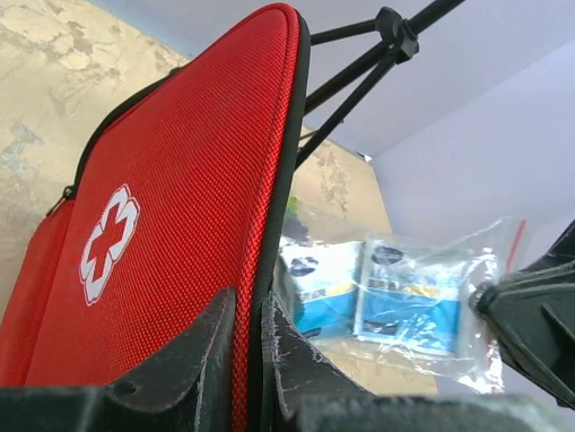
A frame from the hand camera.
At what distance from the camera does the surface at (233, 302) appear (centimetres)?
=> 13.0 cm
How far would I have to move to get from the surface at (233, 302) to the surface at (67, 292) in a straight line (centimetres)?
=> 15.8 cm
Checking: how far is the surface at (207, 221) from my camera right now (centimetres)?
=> 16.4 cm
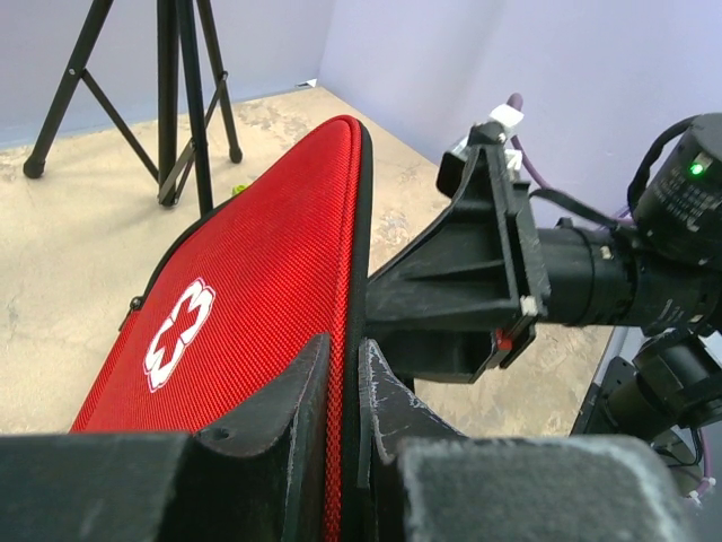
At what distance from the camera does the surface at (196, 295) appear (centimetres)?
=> 22.9 cm
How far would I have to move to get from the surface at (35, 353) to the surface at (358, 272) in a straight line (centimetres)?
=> 35.5 cm
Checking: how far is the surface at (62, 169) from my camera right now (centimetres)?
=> 51.9 cm
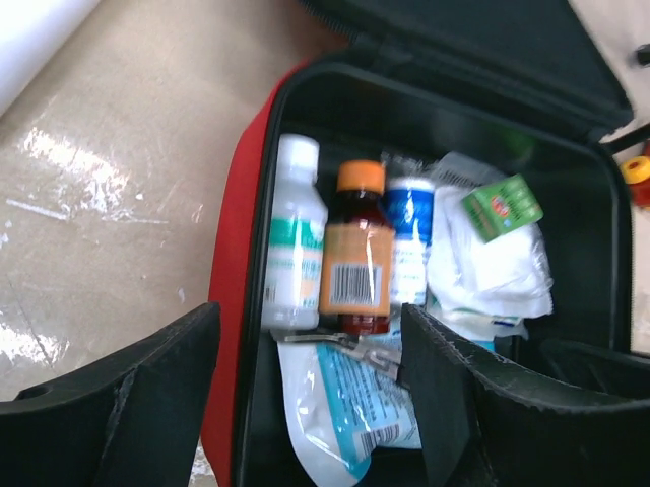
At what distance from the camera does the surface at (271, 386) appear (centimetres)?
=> 24.1 cm
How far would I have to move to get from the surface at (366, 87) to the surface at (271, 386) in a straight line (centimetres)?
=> 17.9 cm
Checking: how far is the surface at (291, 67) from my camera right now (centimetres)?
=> 25.7 cm
